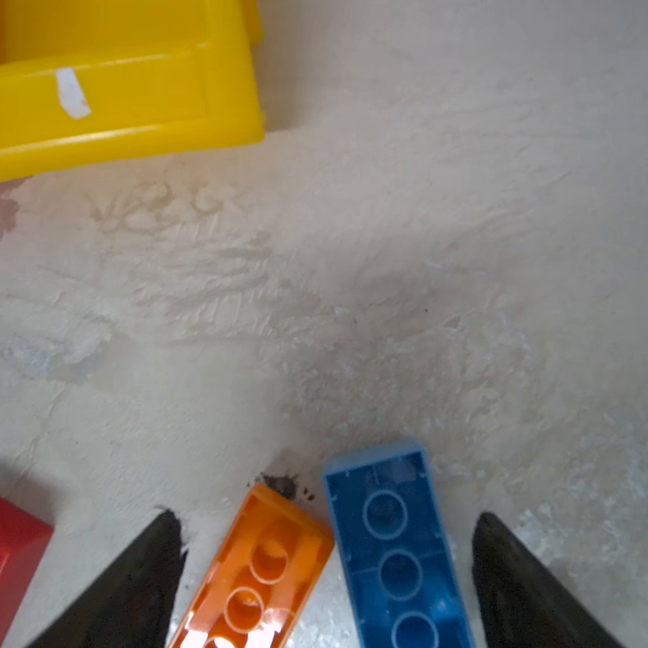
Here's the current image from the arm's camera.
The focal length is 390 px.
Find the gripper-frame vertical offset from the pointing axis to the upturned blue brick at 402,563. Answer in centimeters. It's 2.8 cm down in the gripper's frame.
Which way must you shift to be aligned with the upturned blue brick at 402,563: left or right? The upturned blue brick at 402,563? right.
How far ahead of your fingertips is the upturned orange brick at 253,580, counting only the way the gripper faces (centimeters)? Roughly 1.8 cm.
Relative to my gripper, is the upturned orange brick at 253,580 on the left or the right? That's left.
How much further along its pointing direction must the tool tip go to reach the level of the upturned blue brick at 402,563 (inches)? Approx. 0.6 in.
